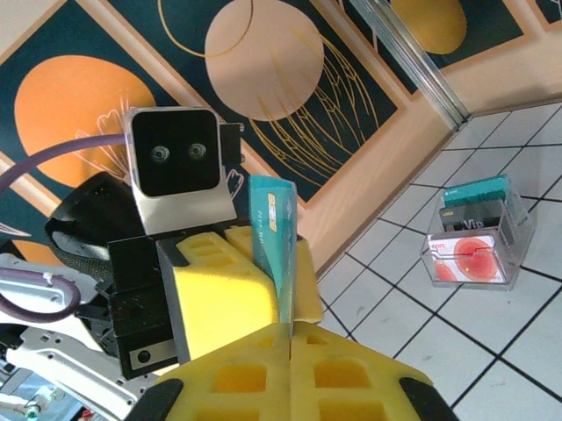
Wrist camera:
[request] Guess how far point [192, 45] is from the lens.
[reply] 27.6 inches.
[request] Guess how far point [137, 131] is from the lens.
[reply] 6.2 inches.
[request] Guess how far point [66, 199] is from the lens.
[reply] 8.4 inches.
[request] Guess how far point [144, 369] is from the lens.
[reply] 6.5 inches.
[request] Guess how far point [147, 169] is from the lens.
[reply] 6.4 inches.
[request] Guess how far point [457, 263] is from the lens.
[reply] 16.6 inches.
